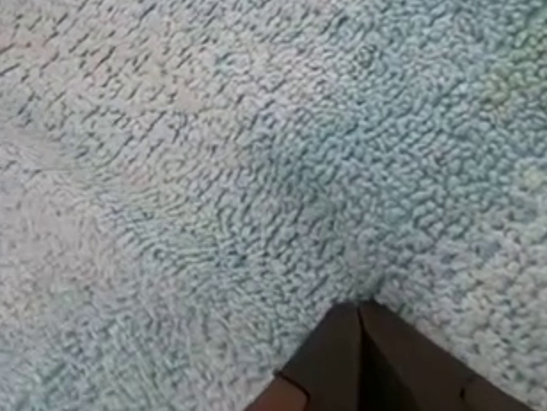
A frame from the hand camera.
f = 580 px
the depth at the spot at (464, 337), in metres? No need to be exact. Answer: 0.10 m from the camera.
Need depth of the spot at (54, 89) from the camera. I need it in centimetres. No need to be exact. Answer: Depth: 15 cm.
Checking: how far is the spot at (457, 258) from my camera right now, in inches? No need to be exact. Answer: Somewhere near 4 in.
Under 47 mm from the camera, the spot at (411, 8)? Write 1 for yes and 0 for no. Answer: 0
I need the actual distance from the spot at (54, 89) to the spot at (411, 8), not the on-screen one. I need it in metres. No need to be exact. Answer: 0.09 m or so.
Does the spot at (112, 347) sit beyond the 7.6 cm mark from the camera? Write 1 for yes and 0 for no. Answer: 1
